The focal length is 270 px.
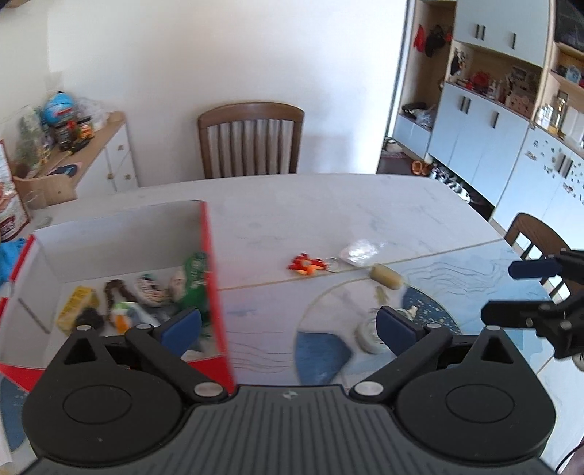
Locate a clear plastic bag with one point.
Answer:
[358,251]

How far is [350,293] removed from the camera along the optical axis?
375 mm

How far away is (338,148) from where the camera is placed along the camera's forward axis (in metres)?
1.349

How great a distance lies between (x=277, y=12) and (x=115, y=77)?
71.6 centimetres

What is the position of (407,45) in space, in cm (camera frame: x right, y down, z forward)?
(128.0, -214.5, 218.5)

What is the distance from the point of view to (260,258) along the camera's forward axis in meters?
0.415

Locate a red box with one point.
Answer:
[216, 292]

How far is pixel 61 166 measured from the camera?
0.581m

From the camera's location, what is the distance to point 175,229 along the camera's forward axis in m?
0.342

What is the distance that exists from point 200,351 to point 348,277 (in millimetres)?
231

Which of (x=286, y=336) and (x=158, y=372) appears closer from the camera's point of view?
(x=158, y=372)

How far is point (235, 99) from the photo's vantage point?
41.16 inches

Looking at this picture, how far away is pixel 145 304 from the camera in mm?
289

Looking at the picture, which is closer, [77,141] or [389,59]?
[77,141]

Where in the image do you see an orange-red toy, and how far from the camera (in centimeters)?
(307, 264), 39.4 centimeters

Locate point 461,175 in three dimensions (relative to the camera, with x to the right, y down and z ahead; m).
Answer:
(1.576, -0.622, 2.087)

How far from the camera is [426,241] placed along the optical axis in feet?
1.555

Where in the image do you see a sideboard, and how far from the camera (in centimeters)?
(91, 157), 63.7 centimeters

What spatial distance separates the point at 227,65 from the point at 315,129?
0.525 metres

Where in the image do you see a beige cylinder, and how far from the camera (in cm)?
[387, 277], 38.0 cm

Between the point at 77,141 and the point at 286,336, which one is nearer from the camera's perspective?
the point at 286,336

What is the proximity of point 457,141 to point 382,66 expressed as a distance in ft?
4.694

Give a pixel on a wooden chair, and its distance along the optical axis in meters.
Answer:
(252, 139), 1.137 meters
